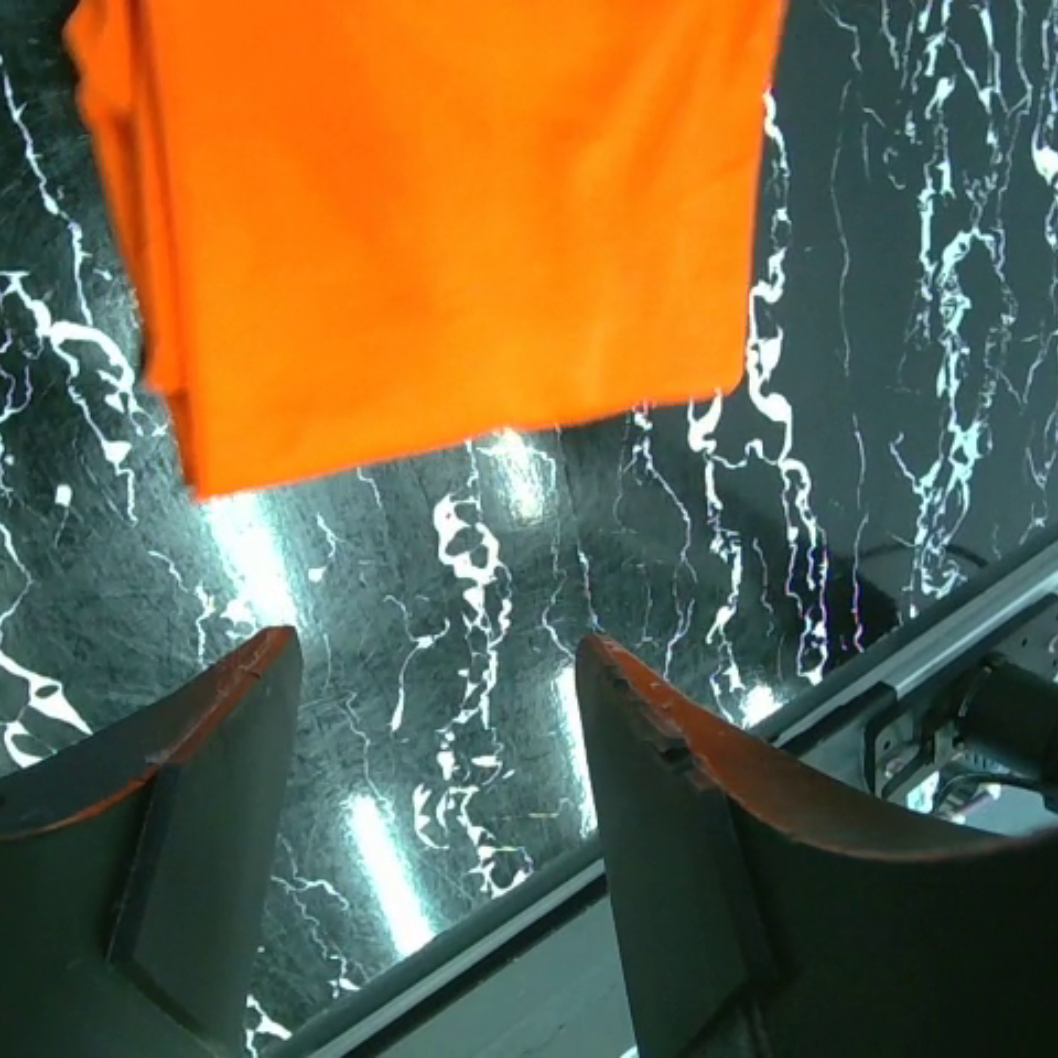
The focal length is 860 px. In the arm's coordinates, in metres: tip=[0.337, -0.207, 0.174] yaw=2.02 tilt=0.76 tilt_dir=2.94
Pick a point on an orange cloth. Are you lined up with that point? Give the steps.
Orange cloth: at (417, 225)
Spot straight below the gripper: (209, 479)
Gap right in the image: about 0.068 m
Gap up in the image: about 0.078 m
Image right, in the arm's axes = (cos(yaw), sin(yaw)) = (cos(2.02), sin(2.02)) = (-0.434, 0.901)
Image up, in the arm's axes = (-sin(yaw), cos(yaw)) = (-0.901, -0.434)
Move = gap right * image right + gap up * image up = 0.068 * (-0.434, 0.901) + 0.078 * (-0.901, -0.434) = (-0.100, 0.027) m
New position = tip + move = (0.337, -0.207) + (-0.100, 0.027) = (0.237, -0.180) m
Length of the move = sqrt((-0.100)^2 + 0.027^2) = 0.104 m
Lined up (within 0.02 m)? 0.104 >= 0.02, so no
